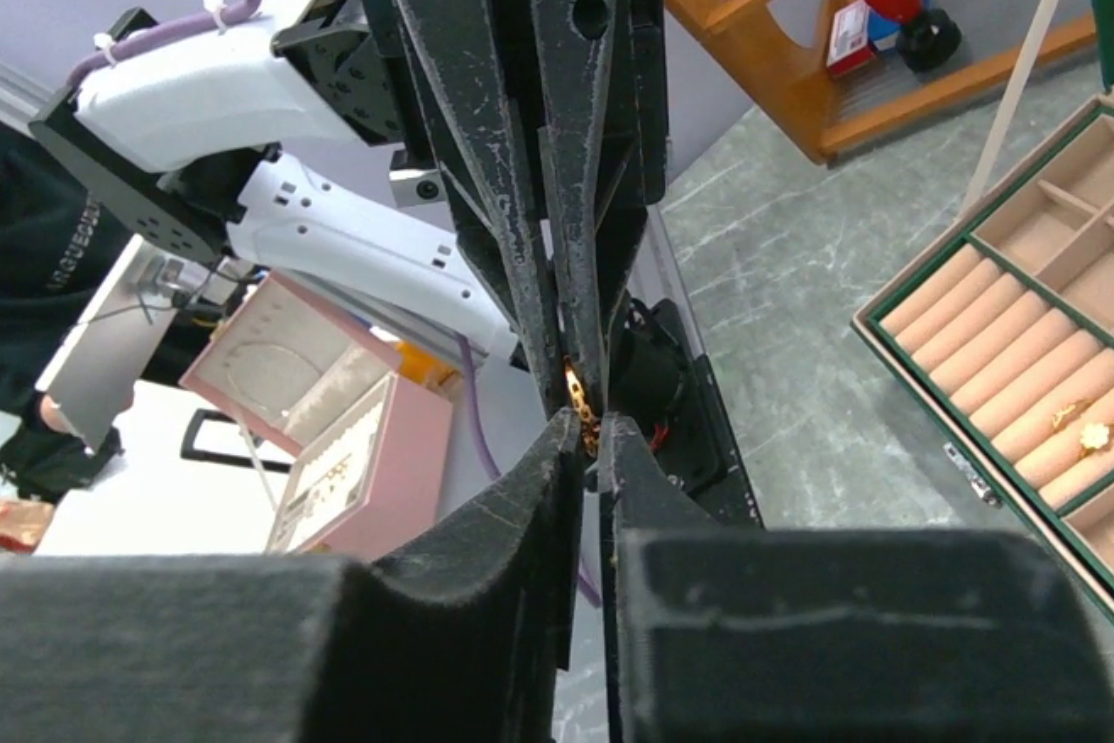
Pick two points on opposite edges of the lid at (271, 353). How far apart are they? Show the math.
Real size ≈ 17.0 cm
Edges: (229, 320), (346, 412)
Size in pixels = √((346 - 229)² + (412 - 320)²) = 149 px
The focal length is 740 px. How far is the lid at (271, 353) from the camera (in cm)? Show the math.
Distance from the camera = focal length · real size / size in pixels = 740 · 17.0 / 149 = 84.4 cm
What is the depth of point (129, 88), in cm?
36.0
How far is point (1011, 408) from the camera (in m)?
0.324
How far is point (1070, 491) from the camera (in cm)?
28.8
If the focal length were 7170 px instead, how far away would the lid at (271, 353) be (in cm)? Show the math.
Distance from the camera = focal length · real size / size in pixels = 7170 · 17.0 / 149 = 818.1 cm
